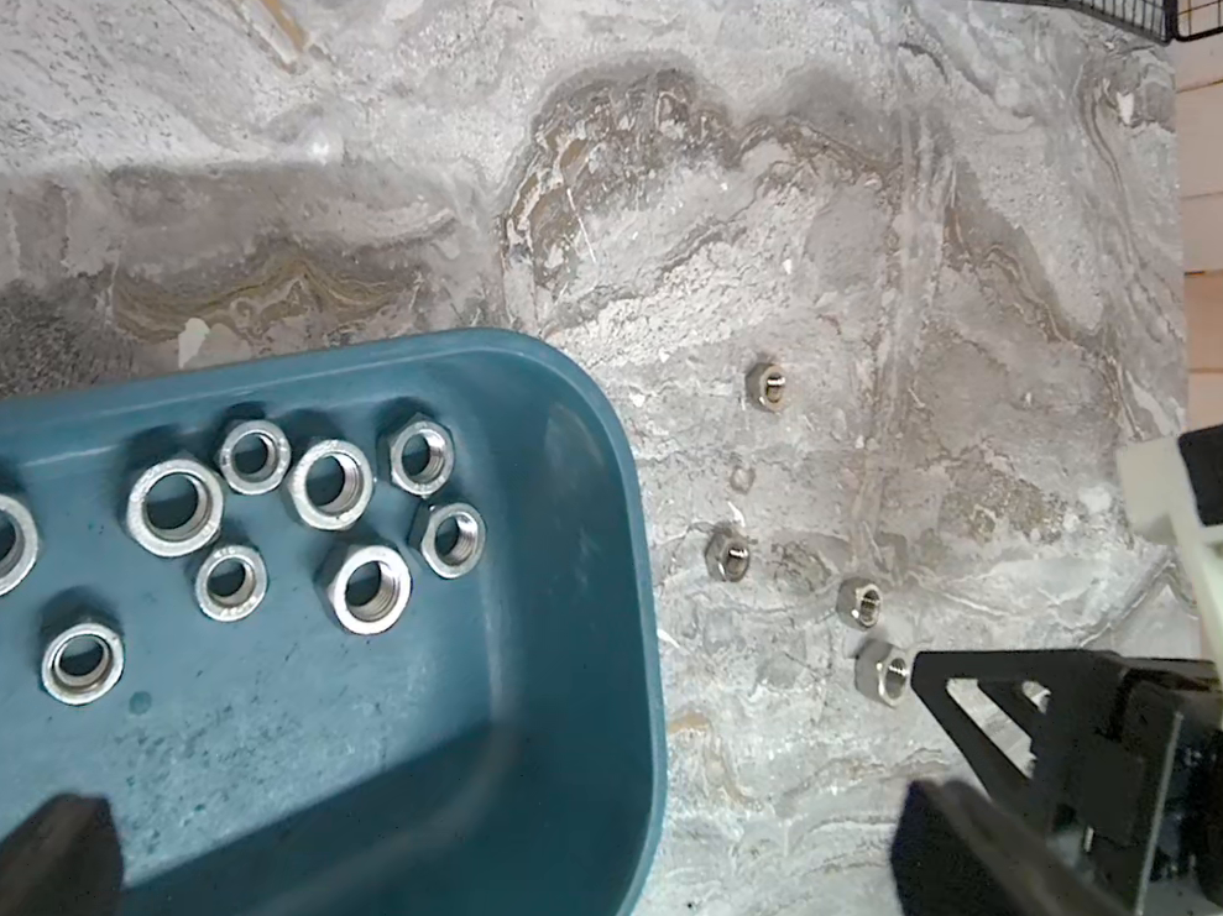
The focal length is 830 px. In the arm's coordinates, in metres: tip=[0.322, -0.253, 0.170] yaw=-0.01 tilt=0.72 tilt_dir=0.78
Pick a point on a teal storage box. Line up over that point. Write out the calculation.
Teal storage box: at (318, 820)
Where the gripper would land: (218, 562)
Error right in the image ≈ 0.030 m
Error up in the image ≈ -0.075 m
Image right, in the arm's axes = (cos(yaw), sin(yaw)) = (cos(-0.01), sin(-0.01)) = (1.000, -0.010)
Image up, in the arm's axes = (-sin(yaw), cos(yaw)) = (0.010, 1.000)
Move = error right * image right + error up * image up = 0.030 * (1.000, -0.010) + (-0.075) * (0.010, 1.000) = (0.029, -0.075) m
New position = tip + move = (0.322, -0.253) + (0.029, -0.075) = (0.351, -0.328) m
Distance to move = sqrt(0.029^2 + (-0.075)^2) = 0.080 m
Already lined up (within 0.02 m)? 0.080 >= 0.02, so no
